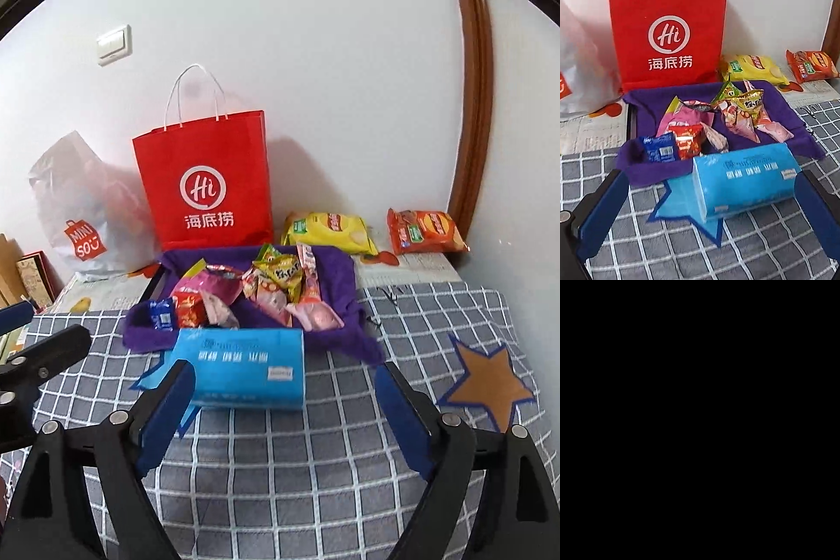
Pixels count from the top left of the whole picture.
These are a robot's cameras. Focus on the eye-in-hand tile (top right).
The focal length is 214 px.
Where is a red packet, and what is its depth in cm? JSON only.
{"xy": [689, 143], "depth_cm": 32.9}
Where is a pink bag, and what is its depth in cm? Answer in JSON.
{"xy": [684, 118], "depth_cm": 35.9}
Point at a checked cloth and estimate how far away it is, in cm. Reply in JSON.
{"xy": [750, 253], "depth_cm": 24.5}
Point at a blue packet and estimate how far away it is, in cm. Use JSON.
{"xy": [658, 151], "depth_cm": 32.9}
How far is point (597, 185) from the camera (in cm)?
29.9
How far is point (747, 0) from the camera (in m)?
0.530
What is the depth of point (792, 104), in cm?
51.1
